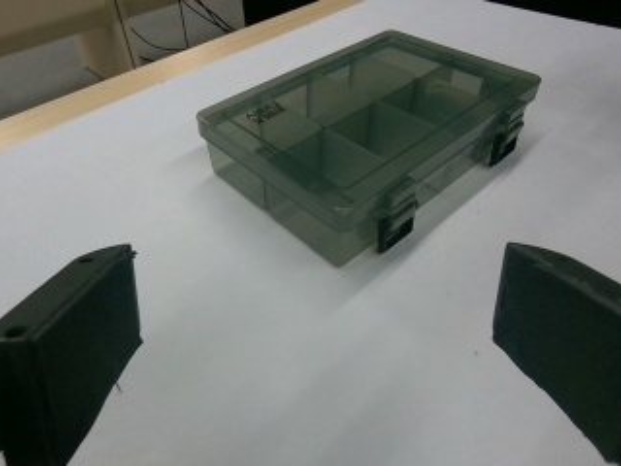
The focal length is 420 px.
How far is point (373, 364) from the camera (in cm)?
19.8
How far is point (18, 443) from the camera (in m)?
0.065
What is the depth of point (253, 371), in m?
0.199
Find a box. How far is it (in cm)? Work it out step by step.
Pixel: (367, 125)
Opposite edges: (249, 199), (536, 76)
Apparent span = sqrt((536 - 249)**2 + (199 - 76)**2) = 312 px
Actual span ~ 21.3 cm
Distance from the camera = focal length * actual span / apparent span = 420 * 21.3 / 312 = 28.7 cm
